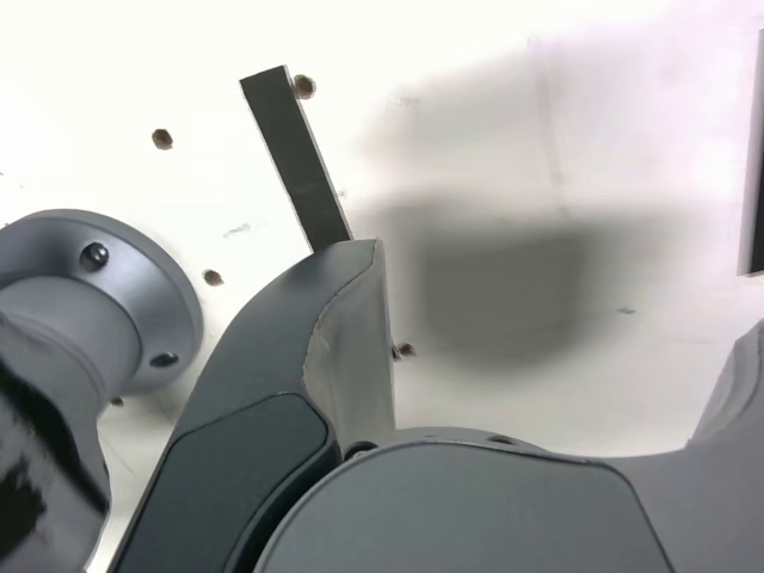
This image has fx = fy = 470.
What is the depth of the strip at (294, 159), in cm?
20.4
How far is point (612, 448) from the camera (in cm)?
27.8
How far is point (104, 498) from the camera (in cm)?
19.0
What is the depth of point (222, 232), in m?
0.214
